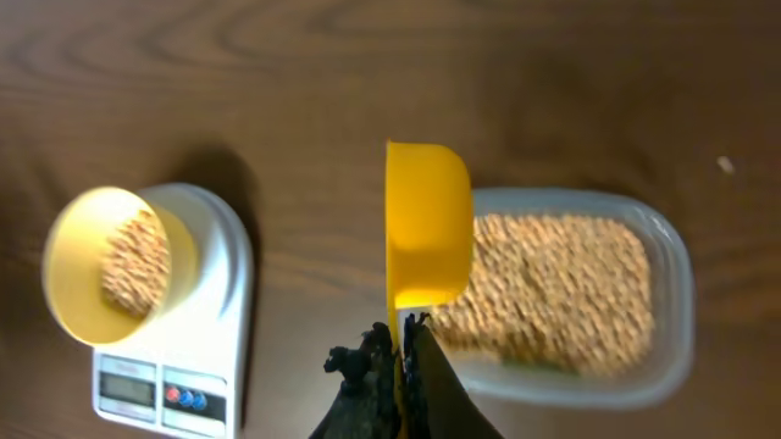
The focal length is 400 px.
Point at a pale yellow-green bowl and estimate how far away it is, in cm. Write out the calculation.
Location: (90, 318)
Edge pixels: (47, 304), (176, 218)
Apparent size = √((176 - 47)² + (304 - 218)²) = 155 px
Real size ≈ 12.0 cm
Depth = focal length × real size / apparent size = 400 × 12.0 / 155 = 31.0 cm
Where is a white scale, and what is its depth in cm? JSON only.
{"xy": [169, 373], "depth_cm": 34.5}
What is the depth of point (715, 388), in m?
0.263
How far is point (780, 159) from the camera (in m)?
0.269
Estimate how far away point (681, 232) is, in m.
0.277
